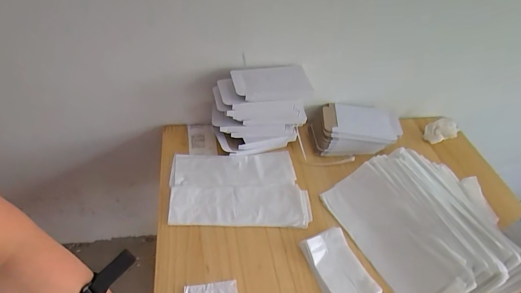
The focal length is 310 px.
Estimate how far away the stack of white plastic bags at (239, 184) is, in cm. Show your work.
Edge pixels: (170, 189), (307, 192)
Physical size ≈ 27.5 cm
Size in the image = sqrt((307 - 170)^2 + (192 - 189)^2) = 137 px
Depth = focal length * physical size / size in the image = 310 * 27.5 / 137 = 62.2 cm
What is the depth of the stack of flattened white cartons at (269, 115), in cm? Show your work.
Edge pixels: (212, 92), (313, 92)
Physical size ≈ 22.0 cm
Size in the image = 313 - 212 = 101 px
Depth = focal length * physical size / size in the image = 310 * 22.0 / 101 = 67.5 cm
